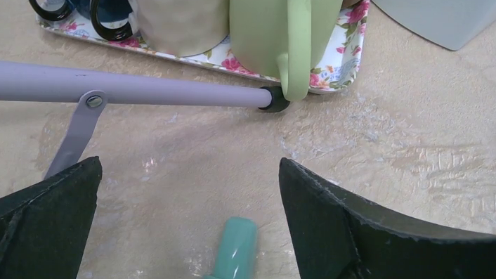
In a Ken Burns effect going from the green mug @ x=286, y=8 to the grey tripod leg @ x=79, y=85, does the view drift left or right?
Left.
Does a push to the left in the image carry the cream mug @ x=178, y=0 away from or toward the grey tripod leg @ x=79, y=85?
Toward.
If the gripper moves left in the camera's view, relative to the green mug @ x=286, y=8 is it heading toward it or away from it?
Away from it.
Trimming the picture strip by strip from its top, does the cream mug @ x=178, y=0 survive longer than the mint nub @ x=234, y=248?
No.
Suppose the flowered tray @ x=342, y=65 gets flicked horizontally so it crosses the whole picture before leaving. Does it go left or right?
Left.
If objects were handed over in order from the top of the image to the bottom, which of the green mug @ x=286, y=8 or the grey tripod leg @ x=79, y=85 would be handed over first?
The green mug.
